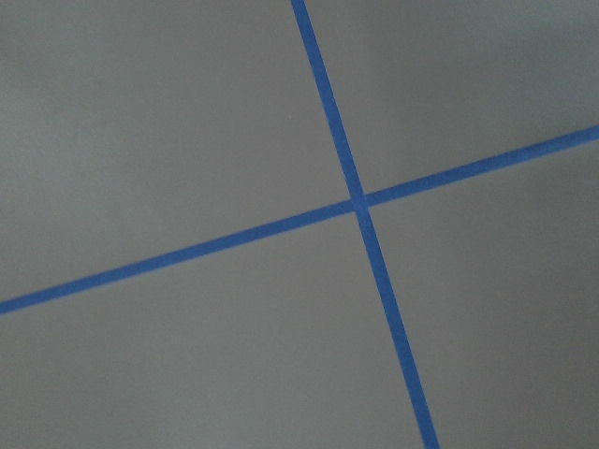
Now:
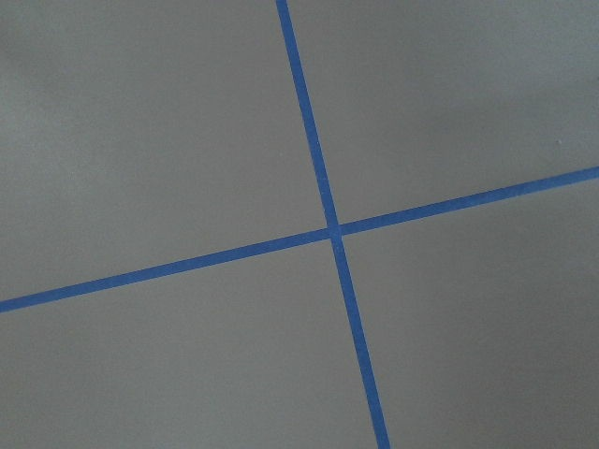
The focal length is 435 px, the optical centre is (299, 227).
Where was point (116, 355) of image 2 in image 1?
[119, 360]
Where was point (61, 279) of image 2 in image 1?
[52, 277]
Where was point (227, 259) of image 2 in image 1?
[237, 243]
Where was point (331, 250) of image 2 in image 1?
[357, 224]
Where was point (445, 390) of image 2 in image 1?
[503, 381]
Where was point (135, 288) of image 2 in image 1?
[134, 283]
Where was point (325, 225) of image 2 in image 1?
[348, 197]
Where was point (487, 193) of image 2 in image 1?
[539, 144]
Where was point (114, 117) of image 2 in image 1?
[99, 90]
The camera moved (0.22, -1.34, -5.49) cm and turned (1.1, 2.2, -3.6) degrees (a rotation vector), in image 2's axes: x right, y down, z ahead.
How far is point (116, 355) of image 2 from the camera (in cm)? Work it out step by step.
Same point in image 1: (119, 360)
Lens distortion: small
Without the rotation = (119, 360) rotated by (-1.1, -2.2, 3.6) degrees = (89, 359)
Parallax in x = 89 - 116 = -27 px
Pixels from centre = 89 - 299 = -210 px
Depth = (focal length × move right - pixels from centre × move ahead) / parallax = (435 × 0.22 - (-210) × (-5.49)) / (-27) = (95.7 - 1152.9) / (-27) = -1057.2 / (-27) = 39.2 cm
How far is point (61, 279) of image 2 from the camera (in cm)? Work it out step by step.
Same point in image 1: (52, 277)
Lens distortion: small
Without the rotation = (52, 277) rotated by (-1.1, -2.2, 3.6) degrees = (26, 270)
Parallax in x = 26 - 61 = -35 px
Pixels from centre = 26 - 299 = -273 px
Depth = (focal length × move right - pixels from centre × move ahead) / parallax = (435 × 0.22 - (-273) × (-5.49)) / (-35) = (95.7 - 1498.77) / (-35) = -1403.07 / (-35) = 40.1 cm
